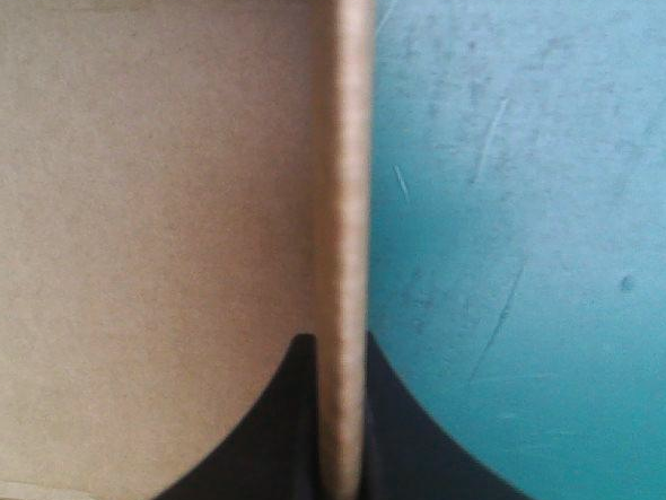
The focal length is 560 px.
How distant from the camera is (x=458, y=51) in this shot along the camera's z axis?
6.24 inches

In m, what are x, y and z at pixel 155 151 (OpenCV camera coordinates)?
(-0.052, -0.029, 0.160)

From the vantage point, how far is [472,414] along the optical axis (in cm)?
19.2

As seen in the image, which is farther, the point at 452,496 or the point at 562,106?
the point at 562,106

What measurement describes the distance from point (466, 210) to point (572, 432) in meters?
0.085

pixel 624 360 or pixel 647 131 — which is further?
pixel 624 360

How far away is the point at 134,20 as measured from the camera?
15.1 centimetres

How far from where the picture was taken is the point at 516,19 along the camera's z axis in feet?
0.509

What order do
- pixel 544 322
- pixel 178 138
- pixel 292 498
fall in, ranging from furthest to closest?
pixel 544 322 > pixel 178 138 > pixel 292 498

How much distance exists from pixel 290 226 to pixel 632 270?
10.5cm

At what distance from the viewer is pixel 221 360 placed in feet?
0.587

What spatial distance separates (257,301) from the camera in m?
0.173

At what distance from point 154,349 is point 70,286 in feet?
0.107

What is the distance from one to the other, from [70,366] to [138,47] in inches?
4.07

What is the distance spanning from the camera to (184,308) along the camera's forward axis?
0.572 ft

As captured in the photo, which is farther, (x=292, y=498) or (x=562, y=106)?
(x=562, y=106)

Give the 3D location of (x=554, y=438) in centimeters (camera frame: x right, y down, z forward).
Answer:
(7.4, 6.3, 19.3)

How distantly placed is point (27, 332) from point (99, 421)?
38 millimetres

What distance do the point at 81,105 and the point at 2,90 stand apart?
0.023 m

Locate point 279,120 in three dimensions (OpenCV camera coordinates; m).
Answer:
(-0.015, -0.037, 0.157)

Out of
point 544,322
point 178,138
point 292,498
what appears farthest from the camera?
point 544,322

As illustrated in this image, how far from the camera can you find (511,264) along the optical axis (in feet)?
0.577

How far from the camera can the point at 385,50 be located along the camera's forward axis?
160 mm
